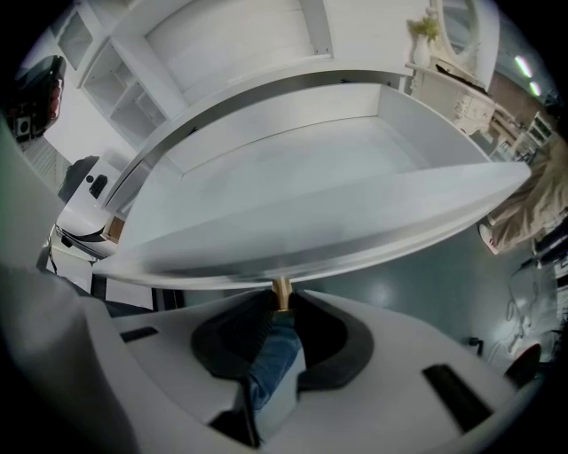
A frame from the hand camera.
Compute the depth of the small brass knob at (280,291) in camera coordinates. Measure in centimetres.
about 10 centimetres
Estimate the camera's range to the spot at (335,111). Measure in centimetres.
about 22 centimetres
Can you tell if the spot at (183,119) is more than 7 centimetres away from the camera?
yes
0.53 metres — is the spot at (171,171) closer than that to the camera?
yes
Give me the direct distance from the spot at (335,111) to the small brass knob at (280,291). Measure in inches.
about 13 inches
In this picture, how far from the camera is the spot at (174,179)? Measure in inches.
about 11 inches
